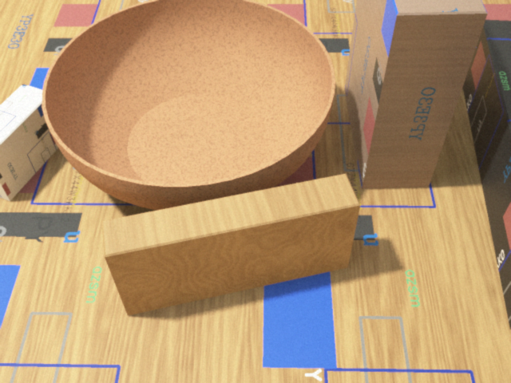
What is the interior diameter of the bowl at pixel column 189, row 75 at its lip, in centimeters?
17 centimeters
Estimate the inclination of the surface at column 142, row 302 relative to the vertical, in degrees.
0°
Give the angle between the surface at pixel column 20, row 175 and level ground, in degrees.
90°
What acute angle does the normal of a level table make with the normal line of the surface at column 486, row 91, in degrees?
90°
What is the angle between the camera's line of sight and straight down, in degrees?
39°
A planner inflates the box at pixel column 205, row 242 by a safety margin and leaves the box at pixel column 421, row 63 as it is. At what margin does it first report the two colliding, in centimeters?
4 centimeters
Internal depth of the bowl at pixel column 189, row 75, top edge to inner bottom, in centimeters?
5 centimeters
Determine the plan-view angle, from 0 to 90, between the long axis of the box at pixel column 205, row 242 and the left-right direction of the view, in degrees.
14°
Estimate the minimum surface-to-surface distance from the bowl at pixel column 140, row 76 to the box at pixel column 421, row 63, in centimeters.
2 centimeters
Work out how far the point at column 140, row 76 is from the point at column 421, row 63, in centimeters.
20 centimeters
